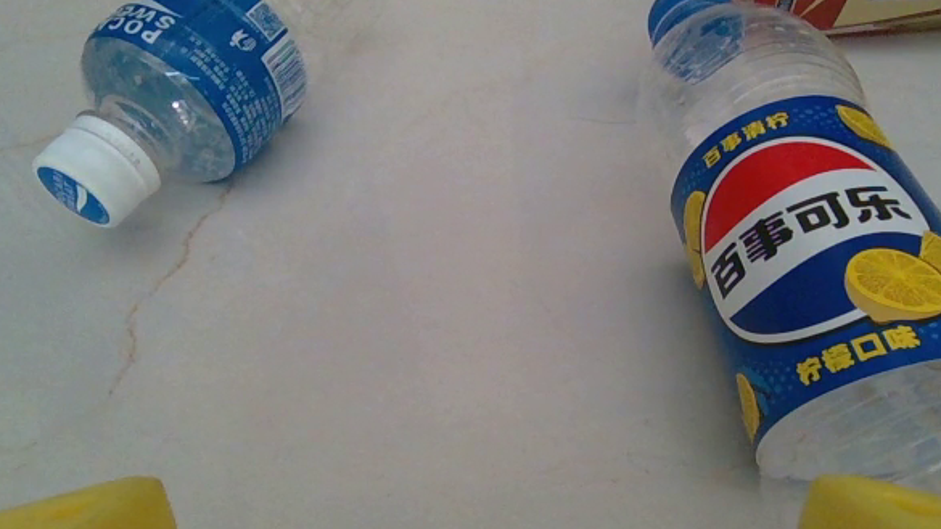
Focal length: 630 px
**Question:** Which one, the Pepsi bottle @ 813,233 or the blue-label bottle @ 203,60, is not the leftmost of the two?
1: the blue-label bottle
2: the Pepsi bottle
**Answer:** 2

**Question:** Ranked by vertical place in the image, with rank 1 nearest the top edge, which of the Pepsi bottle @ 813,233 or the blue-label bottle @ 203,60 has the lower-numbered rank?
1: the blue-label bottle
2: the Pepsi bottle
**Answer:** 1

**Question:** If the Pepsi bottle @ 813,233 slides right in the image, does the sideways gap between it and the blue-label bottle @ 203,60 get smaller?
1: yes
2: no
**Answer:** 2

